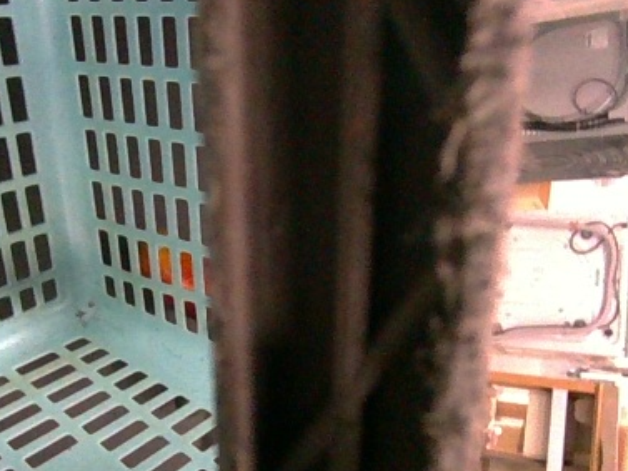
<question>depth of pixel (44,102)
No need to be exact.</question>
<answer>318 mm</answer>
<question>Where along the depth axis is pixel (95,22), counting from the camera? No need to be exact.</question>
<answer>302 mm</answer>
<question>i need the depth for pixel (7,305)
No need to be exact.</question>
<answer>328 mm</answer>
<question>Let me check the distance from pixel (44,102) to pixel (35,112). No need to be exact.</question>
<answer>6 mm</answer>
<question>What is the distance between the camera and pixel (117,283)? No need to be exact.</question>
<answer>351 mm</answer>
